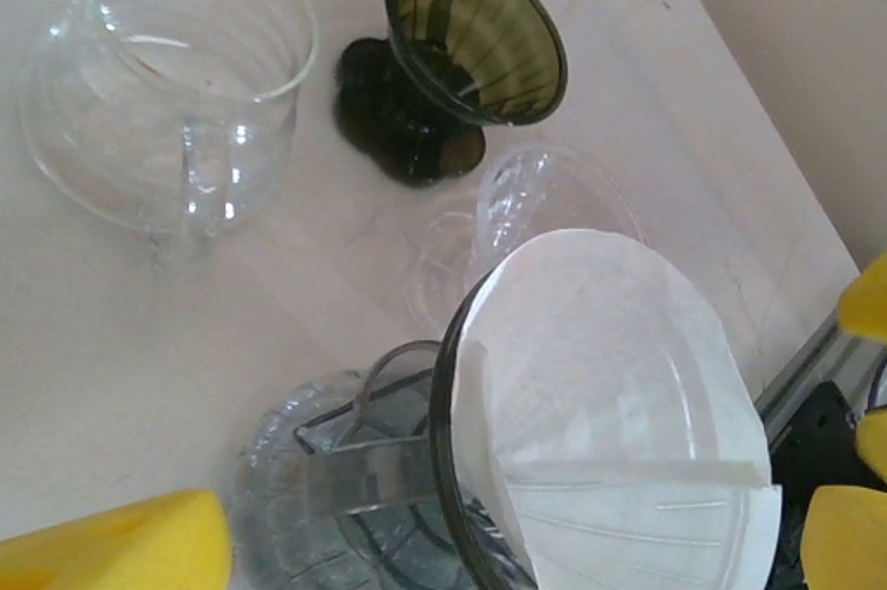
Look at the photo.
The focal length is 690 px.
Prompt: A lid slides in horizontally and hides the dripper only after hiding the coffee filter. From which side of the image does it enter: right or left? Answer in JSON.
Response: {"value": "right"}

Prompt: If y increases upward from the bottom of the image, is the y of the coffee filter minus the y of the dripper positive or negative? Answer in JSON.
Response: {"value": "positive"}

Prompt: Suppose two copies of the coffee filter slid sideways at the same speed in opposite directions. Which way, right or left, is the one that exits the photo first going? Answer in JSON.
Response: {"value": "right"}

